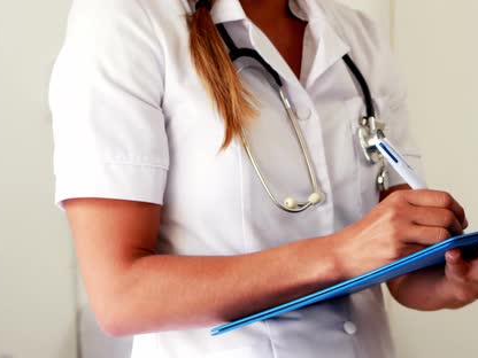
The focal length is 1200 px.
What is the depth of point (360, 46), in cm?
126.7
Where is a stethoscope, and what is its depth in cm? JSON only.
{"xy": [363, 132], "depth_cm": 115.9}
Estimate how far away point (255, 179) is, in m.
1.067
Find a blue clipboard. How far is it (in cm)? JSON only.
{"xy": [387, 272], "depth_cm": 91.7}
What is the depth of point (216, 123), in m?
1.059
